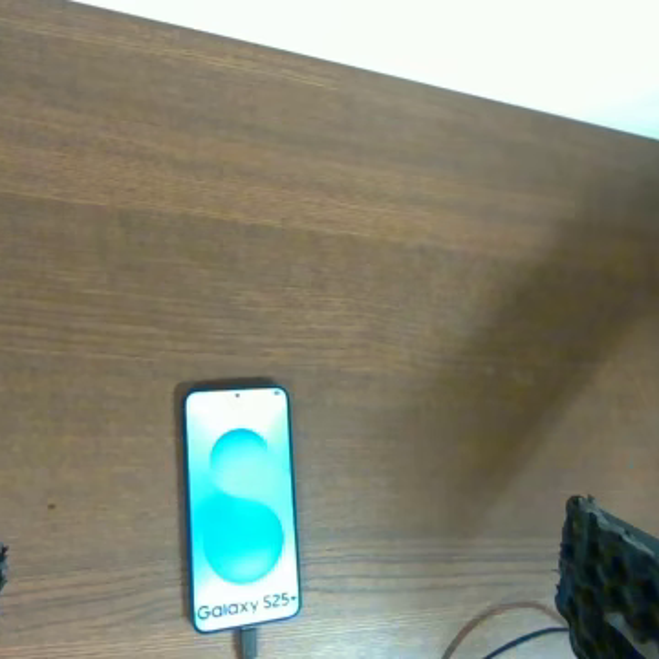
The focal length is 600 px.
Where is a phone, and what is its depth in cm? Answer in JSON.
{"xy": [238, 449], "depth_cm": 40.8}
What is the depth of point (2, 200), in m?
0.388
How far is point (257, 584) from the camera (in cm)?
39.9
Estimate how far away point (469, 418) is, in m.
0.486
